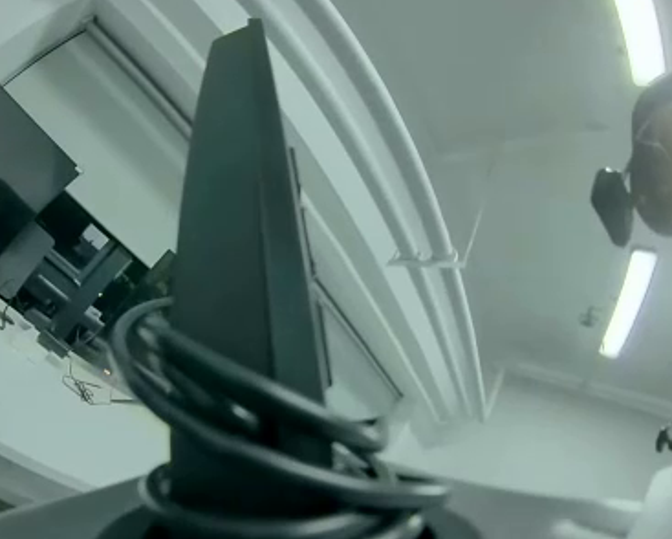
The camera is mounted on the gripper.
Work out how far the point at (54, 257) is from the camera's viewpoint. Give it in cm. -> 82.0 cm
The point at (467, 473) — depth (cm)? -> 249.6 cm
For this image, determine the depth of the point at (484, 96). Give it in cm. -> 173.7 cm
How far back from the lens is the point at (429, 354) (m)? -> 2.477 m
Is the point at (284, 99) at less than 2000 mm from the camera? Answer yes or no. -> Yes
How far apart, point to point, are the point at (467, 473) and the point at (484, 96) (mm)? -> 3466 mm
